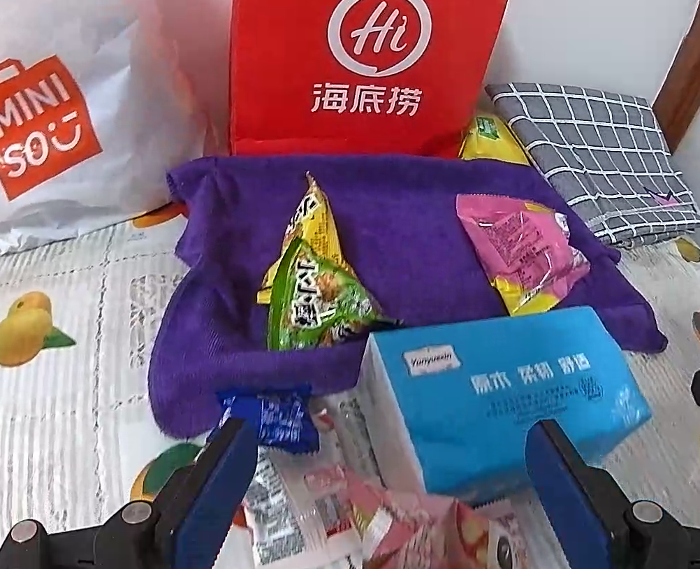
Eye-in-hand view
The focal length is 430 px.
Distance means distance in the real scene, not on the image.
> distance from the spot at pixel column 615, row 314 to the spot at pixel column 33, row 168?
44.5 cm
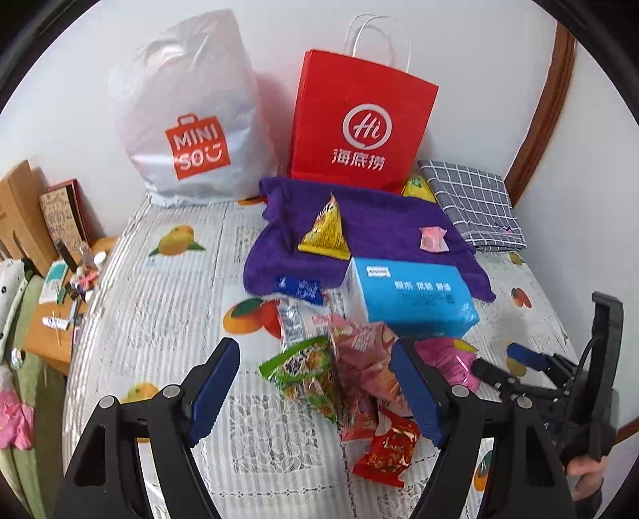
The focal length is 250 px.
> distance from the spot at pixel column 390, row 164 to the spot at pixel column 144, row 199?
46.7 cm
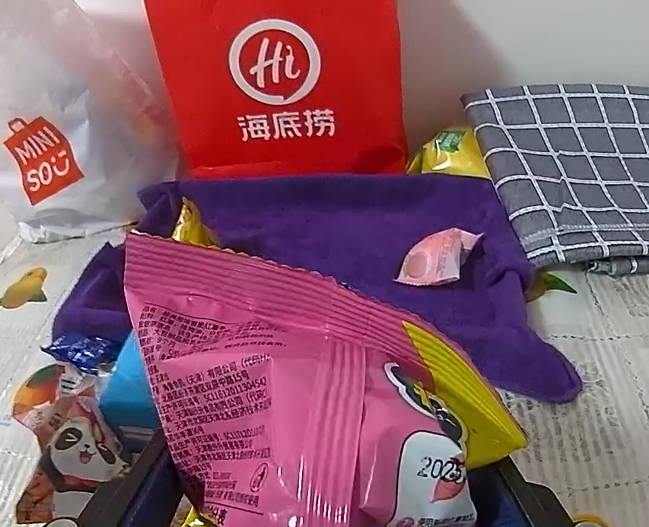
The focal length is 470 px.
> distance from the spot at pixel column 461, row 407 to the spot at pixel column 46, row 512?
19.5 cm
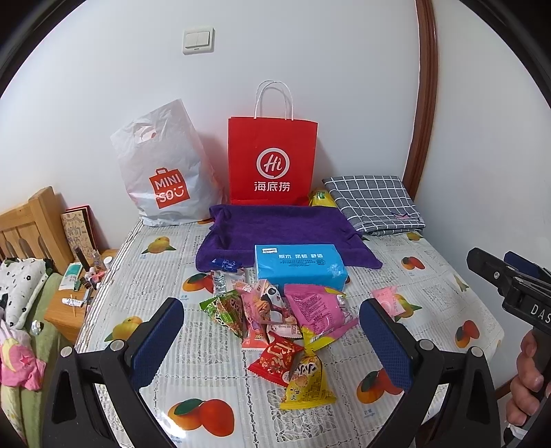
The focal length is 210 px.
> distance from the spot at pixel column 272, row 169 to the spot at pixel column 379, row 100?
46.6 cm
